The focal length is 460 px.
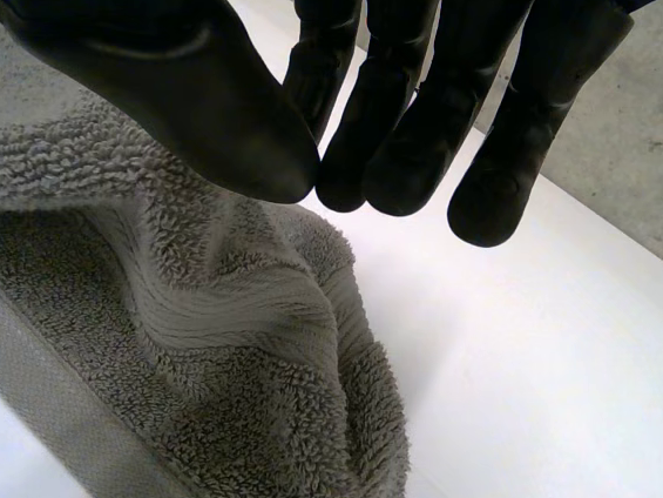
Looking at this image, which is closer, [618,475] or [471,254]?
[618,475]

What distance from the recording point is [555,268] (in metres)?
0.455

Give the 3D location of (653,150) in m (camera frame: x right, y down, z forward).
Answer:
(0.398, -0.121, 0.561)

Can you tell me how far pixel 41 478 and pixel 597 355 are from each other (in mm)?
399

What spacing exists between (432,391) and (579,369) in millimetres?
138

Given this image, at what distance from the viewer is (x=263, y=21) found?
2.029ft

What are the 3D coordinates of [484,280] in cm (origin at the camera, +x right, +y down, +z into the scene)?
(13.5, 2.8, 40.9)

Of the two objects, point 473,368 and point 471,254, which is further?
point 471,254

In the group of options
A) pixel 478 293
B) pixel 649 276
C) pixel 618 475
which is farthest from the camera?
pixel 649 276

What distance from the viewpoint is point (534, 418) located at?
0.325m

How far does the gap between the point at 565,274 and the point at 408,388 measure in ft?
0.780

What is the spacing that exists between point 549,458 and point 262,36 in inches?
21.52

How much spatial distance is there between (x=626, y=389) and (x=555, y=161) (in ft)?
1.154

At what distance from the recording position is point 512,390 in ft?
1.095

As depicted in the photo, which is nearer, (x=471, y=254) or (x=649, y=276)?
(x=471, y=254)

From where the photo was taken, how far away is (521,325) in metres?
0.380

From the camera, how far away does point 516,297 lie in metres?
0.403

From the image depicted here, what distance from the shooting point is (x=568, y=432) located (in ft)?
1.072

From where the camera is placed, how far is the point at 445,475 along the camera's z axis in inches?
11.04

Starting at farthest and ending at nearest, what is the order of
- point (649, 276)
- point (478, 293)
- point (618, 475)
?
point (649, 276) → point (478, 293) → point (618, 475)

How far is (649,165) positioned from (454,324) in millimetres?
398

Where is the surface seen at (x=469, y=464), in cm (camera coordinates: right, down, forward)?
(8.8, 13.6, 29.0)

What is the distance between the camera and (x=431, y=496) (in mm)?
270
